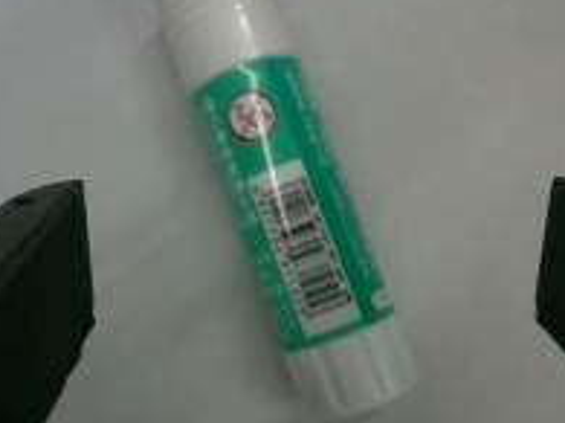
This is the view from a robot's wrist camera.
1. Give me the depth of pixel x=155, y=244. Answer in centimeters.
about 13.9cm
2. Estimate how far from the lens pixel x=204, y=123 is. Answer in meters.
about 0.129m
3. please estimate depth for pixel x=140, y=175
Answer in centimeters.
about 14.0cm
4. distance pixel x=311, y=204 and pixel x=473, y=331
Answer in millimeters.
about 57mm
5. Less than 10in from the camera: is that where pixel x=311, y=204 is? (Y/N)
Y
